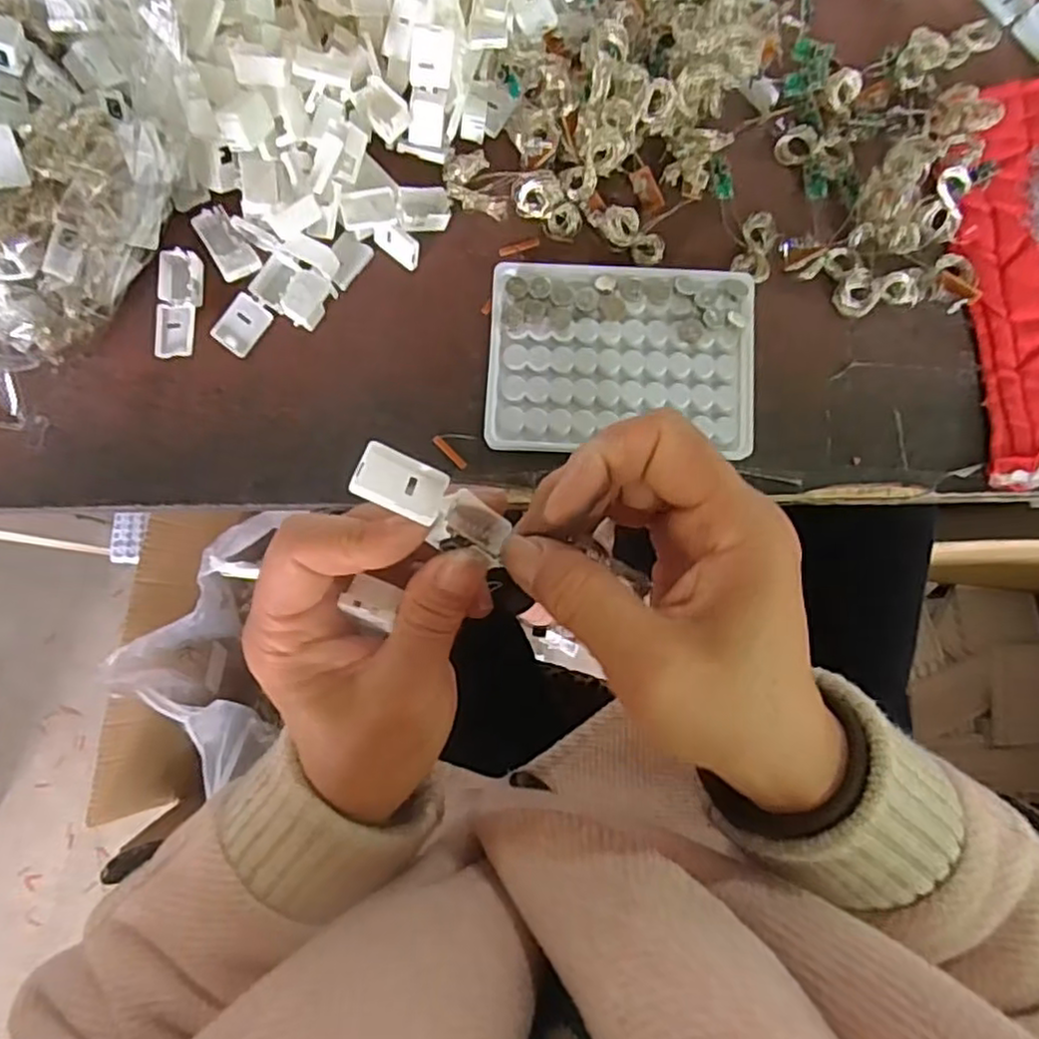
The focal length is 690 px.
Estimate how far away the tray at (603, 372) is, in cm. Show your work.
Edges: (487, 360), (754, 360)
Actual span ≈ 13.5 cm
Apparent span = 754 − 487 = 267 px
Distance = focal length × actual span / apparent span = 690 × 13.5 / 267 = 34.9 cm
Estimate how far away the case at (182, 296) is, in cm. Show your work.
Edges: (181, 248), (176, 358)
Actual span ≈ 5.7 cm
Apparent span = √((181 − 176)² + (358 − 248)²) = 110 px
Distance = focal length × actual span / apparent span = 690 × 5.7 / 110 = 35.8 cm
